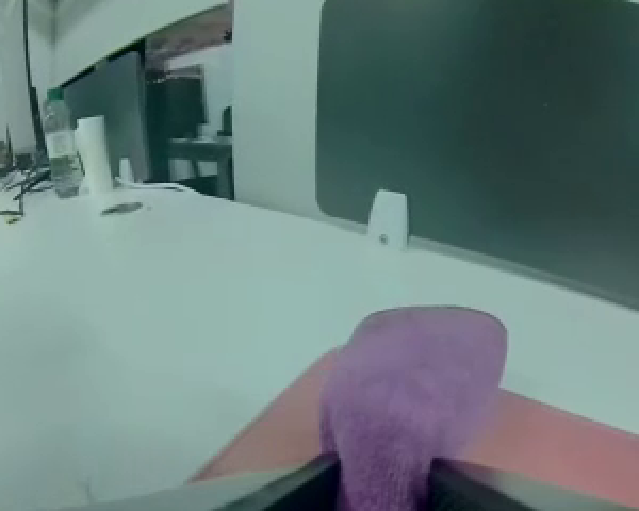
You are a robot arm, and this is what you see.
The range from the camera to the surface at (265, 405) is 151 millimetres.
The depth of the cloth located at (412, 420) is 94 millimetres.
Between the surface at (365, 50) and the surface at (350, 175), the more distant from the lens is the surface at (350, 175).
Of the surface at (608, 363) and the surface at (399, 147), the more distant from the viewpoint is the surface at (399, 147).
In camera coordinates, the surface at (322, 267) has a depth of 290 millimetres.
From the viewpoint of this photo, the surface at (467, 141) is 251 millimetres away.
